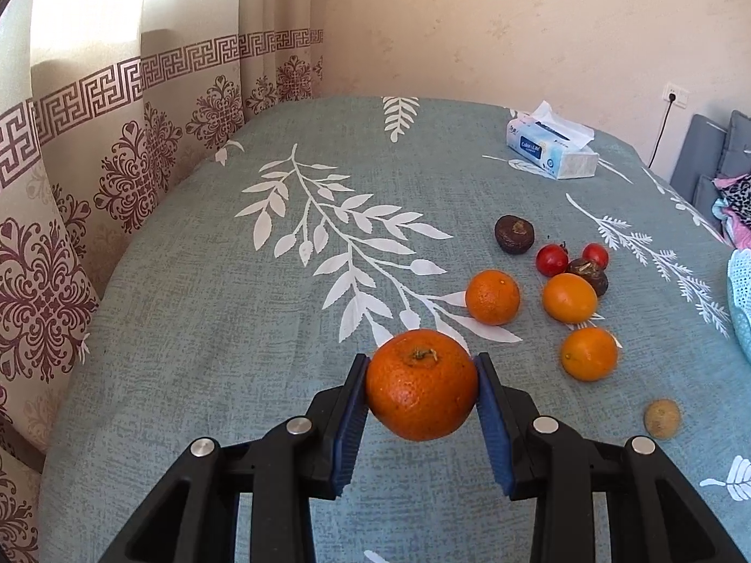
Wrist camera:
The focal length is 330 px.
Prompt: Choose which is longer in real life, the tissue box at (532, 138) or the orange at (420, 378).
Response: the tissue box

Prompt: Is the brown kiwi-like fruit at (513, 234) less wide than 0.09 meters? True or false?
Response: true

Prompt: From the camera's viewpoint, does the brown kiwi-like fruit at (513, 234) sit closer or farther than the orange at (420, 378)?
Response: farther

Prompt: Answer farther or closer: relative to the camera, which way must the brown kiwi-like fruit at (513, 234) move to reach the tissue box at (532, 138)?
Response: farther

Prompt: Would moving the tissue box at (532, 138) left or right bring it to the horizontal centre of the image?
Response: left

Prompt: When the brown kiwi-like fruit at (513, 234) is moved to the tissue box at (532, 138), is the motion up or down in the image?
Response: up

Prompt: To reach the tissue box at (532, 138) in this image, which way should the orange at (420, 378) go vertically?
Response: up

